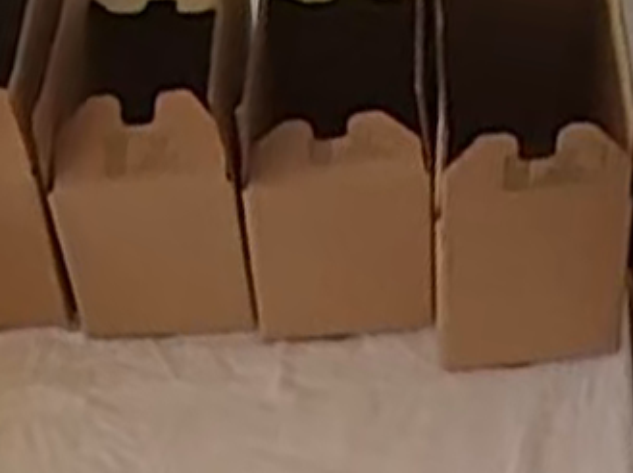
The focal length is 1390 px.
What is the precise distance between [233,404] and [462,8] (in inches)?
11.18

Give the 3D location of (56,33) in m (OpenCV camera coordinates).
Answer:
(-0.158, -0.124, 0.844)

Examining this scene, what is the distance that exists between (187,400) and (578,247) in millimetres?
248

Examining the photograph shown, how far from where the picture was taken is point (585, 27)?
911 mm

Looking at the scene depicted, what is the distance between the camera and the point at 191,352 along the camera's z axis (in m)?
0.866

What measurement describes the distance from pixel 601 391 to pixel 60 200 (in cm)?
33.1

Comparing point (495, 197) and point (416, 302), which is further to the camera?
point (416, 302)

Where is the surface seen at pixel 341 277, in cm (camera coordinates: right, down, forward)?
(1.5, 2.5, 83.1)

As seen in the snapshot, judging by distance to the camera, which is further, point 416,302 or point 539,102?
point 539,102

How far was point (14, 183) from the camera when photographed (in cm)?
79.1

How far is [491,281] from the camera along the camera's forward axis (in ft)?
2.592

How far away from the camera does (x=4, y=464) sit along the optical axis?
80.9cm

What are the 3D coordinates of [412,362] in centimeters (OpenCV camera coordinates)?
(5.9, 7.7, 85.5)

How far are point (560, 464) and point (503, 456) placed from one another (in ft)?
0.106

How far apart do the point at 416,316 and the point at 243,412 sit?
0.400 ft

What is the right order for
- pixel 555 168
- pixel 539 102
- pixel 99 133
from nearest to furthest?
pixel 555 168 → pixel 99 133 → pixel 539 102

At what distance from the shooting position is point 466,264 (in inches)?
30.63

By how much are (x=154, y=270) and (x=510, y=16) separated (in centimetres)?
27.6

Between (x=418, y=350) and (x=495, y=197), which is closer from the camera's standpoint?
(x=495, y=197)

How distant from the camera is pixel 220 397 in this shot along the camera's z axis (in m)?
0.839

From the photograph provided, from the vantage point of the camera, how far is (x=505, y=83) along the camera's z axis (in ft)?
3.023

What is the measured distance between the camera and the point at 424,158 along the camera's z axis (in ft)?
2.570

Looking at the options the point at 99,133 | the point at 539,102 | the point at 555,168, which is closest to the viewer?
the point at 555,168
